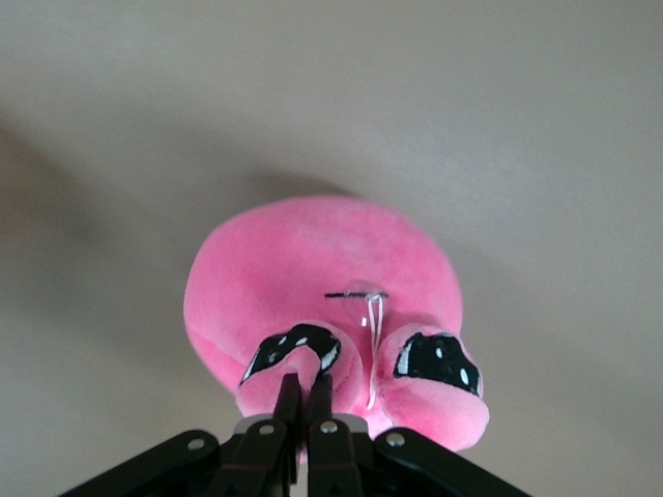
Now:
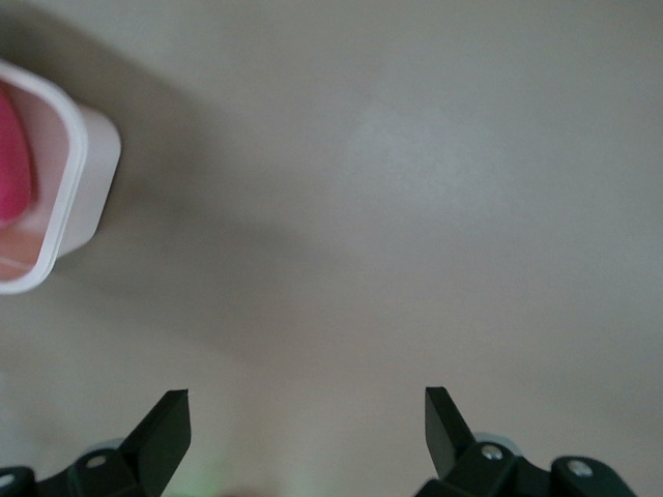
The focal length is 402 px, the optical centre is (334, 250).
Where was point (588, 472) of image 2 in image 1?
on the gripper
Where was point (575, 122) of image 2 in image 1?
[564, 142]
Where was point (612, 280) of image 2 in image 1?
[622, 364]
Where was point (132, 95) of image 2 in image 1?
out of view
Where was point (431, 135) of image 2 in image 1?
[355, 158]
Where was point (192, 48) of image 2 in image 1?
[37, 42]
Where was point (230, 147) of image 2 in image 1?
[94, 172]
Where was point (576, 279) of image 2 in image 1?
[568, 360]
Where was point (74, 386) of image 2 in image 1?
out of view
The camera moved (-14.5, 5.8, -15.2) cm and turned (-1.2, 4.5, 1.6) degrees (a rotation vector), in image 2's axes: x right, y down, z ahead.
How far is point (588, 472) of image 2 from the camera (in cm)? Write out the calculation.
Match in image 1: it moves with the camera, so can't triangulate
Estimated depth ≈ 9.2 cm
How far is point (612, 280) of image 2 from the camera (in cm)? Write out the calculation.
Match in image 1: (622, 364)
Lens distortion: small
Without the rotation = (622, 364) rotated by (1.2, -4.5, -1.6) degrees = (578, 342)
Shift in y = 342 - 280 = 62 px
Pixels from centre = 342 - 250 = 92 px
Depth = (focal length × move down - pixels from centre × move ahead) / shift = (402 × 5.8 - 92 × (-15.2)) / 62 = (2331.6 - (-1398.4)) / 62 = 3730 / 62 = 60.2 cm
